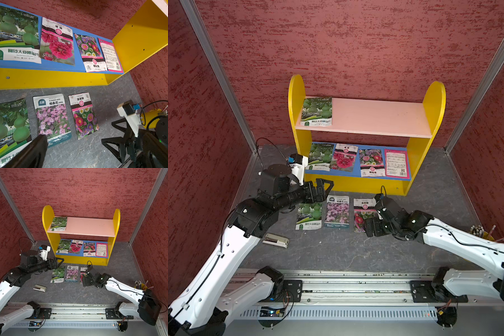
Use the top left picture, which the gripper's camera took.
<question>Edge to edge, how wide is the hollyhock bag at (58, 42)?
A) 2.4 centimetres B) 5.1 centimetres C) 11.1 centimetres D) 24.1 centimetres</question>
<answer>C</answer>
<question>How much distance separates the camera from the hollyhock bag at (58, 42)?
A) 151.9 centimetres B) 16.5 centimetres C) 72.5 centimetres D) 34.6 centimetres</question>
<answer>D</answer>
